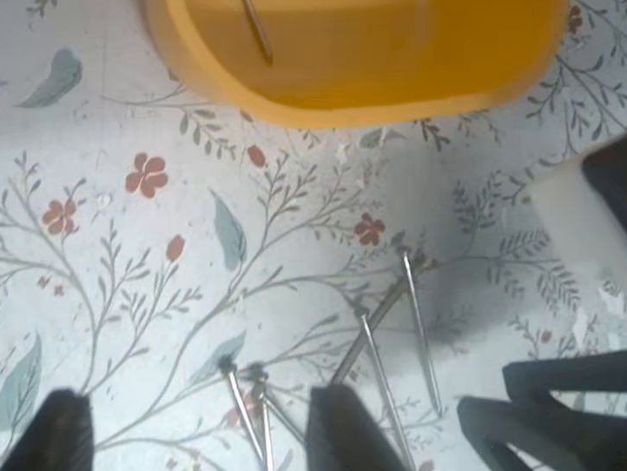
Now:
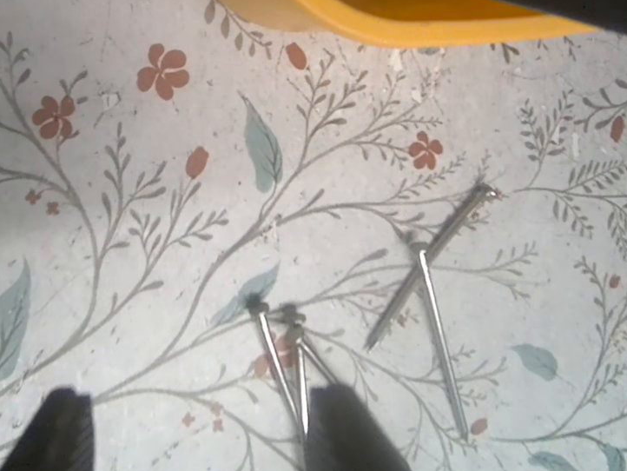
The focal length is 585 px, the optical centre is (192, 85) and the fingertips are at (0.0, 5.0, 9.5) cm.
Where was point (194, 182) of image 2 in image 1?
[173, 265]
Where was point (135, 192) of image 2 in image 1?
[125, 275]
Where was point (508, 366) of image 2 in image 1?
[451, 414]
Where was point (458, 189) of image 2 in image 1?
[399, 260]
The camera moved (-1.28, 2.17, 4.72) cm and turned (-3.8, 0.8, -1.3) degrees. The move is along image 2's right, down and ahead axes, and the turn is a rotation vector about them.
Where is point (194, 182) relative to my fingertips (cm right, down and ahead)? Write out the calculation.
Same point in image 1: (173, 265)
Lens distortion: small, but non-square pixels can throw off triangulation
Depth by eye ≈ 18.7 cm
Right of the camera ≈ 0.1 cm
Down from the camera ≈ 2.9 cm
Offset = (right, down, depth) - fingertips = (0.1, 2.9, 18.7) - (0.0, 5.0, 9.5) = (0.1, -2.1, 9.2) cm
Between the fingers? no
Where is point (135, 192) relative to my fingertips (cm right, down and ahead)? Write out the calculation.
Same point in image 1: (125, 275)
Lens distortion: small, but non-square pixels can throw off triangulation
Depth by eye ≈ 18.0 cm
Right of the camera ≈ -1.7 cm
Down from the camera ≈ 3.1 cm
Offset = (right, down, depth) - fingertips = (-1.7, 3.1, 18.0) - (0.0, 5.0, 9.5) = (-1.7, -1.9, 8.5) cm
Between the fingers? no
